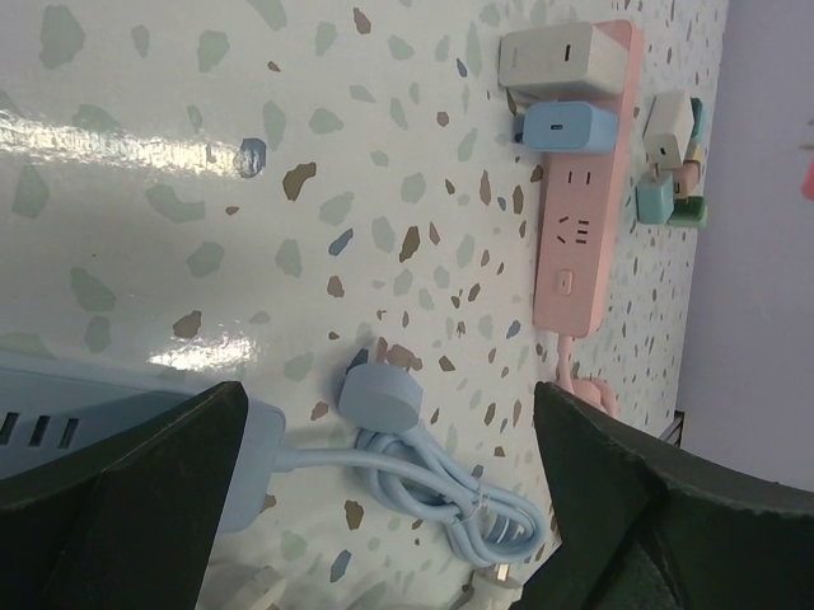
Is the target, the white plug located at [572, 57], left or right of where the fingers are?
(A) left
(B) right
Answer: B
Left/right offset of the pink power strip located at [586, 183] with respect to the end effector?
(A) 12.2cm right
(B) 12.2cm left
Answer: A
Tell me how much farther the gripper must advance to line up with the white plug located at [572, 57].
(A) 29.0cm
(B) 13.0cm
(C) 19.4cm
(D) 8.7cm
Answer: C
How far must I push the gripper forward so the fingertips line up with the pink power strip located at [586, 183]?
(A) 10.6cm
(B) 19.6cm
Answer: B
